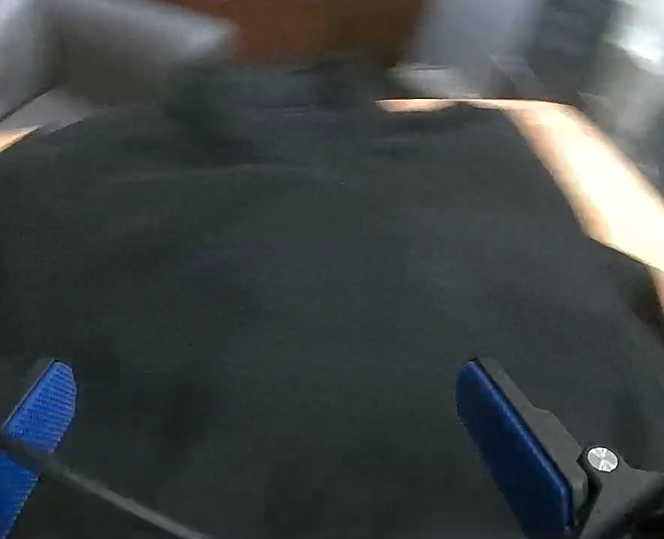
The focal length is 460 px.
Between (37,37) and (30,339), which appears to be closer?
(30,339)

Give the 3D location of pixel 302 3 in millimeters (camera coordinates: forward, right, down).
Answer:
(1143, -65, -739)

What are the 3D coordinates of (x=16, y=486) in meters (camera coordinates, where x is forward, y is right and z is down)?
(0.069, -0.060, 0.045)

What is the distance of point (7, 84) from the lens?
0.632m

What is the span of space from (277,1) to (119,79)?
60.5 cm

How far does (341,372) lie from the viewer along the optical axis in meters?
0.186

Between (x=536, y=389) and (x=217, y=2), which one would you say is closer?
(x=536, y=389)

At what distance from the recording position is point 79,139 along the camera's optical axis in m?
0.216

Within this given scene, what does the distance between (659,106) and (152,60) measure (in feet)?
5.314

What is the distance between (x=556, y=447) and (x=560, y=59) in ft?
4.883

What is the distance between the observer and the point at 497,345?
8.81 inches

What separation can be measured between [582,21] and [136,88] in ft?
4.266

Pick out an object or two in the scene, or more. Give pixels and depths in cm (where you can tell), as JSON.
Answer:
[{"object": "light wooden tabletop", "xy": [663, 244], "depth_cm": 43.0}, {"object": "dark garment", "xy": [288, 259]}]

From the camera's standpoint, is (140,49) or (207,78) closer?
(207,78)

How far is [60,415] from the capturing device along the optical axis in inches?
3.67

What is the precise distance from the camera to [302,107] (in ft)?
0.994

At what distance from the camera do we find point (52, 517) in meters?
0.118

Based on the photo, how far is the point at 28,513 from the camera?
0.379 feet
